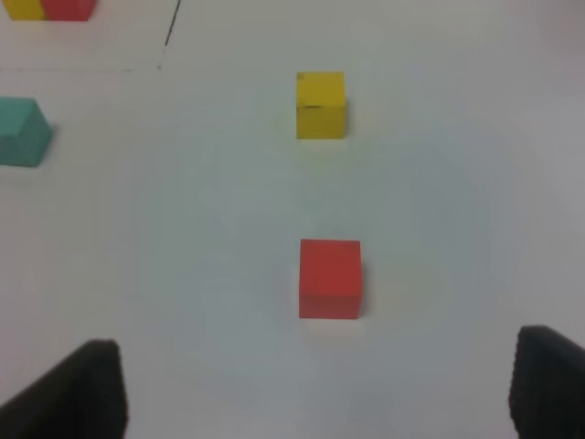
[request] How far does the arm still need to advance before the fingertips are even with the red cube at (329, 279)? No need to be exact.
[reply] Roughly 21 centimeters.
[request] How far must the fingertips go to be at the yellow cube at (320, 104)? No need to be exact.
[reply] 35 centimeters in a straight line.
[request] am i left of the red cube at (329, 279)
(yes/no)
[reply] Yes
